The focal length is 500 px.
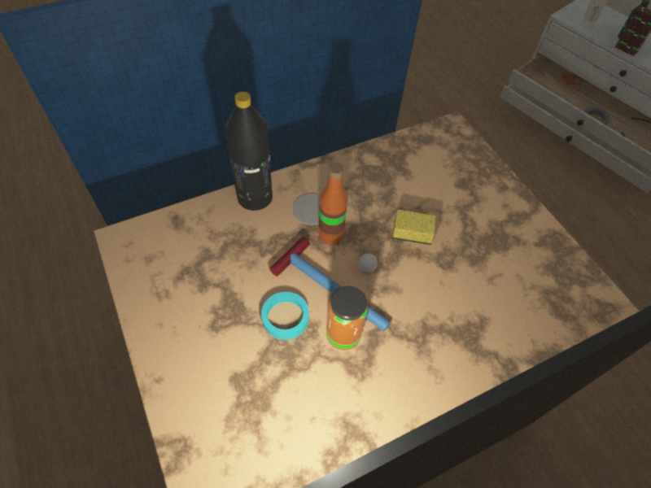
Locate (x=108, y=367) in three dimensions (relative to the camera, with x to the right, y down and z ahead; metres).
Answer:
(-0.764, 0.434, 1.764)

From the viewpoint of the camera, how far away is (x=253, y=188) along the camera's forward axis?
1.155 meters

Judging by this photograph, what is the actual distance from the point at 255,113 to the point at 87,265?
1.306m

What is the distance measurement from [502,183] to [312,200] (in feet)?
1.635

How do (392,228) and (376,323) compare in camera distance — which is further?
(392,228)

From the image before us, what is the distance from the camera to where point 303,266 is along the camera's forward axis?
111.2 centimetres

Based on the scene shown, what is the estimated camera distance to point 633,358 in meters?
1.856

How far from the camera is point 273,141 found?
1.623m

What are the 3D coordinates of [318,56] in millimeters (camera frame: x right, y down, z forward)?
(-20, -538, 1436)

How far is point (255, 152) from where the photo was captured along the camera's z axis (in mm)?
1064

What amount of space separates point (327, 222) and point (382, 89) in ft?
2.453

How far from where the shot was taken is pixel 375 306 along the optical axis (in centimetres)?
109.1

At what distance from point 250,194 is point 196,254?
7.27 inches

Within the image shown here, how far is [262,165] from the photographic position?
1109mm

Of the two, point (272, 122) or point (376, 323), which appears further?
point (272, 122)

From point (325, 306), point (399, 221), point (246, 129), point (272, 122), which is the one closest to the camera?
point (246, 129)

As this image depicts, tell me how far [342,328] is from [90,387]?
119.4 cm

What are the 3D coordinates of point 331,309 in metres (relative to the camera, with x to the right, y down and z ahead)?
(0.011, 0.121, 0.928)

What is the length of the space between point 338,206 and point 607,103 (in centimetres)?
194.3

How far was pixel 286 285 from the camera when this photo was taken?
1.111 meters

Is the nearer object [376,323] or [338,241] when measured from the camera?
[376,323]

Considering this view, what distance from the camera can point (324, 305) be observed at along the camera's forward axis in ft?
3.567

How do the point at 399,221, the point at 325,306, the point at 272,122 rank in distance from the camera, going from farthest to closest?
the point at 272,122, the point at 399,221, the point at 325,306
